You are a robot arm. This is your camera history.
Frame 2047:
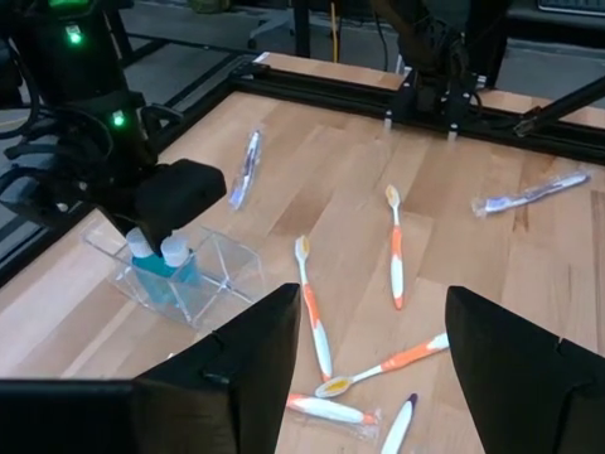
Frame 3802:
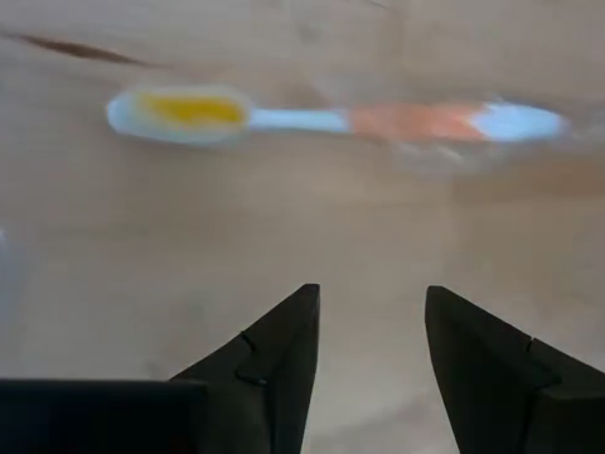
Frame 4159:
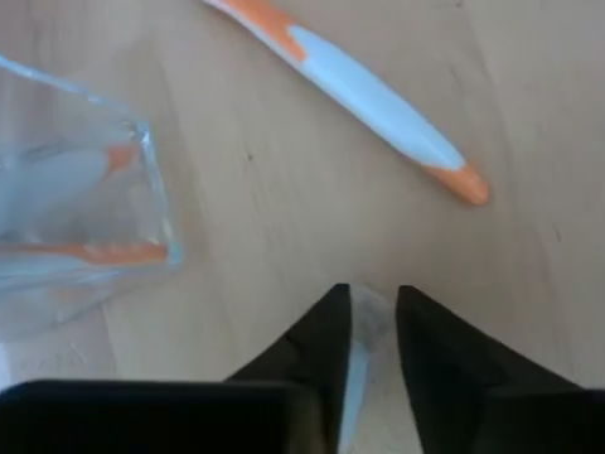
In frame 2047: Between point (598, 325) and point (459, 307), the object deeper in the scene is point (598, 325).
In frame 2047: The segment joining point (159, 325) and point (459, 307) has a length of 399 millimeters.
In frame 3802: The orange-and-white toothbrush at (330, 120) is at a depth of 135 millimeters.
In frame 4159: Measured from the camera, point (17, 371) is 159 millimeters away.
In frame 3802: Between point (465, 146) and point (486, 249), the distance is 54 millimeters.
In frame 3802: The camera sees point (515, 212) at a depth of 191 millimeters.
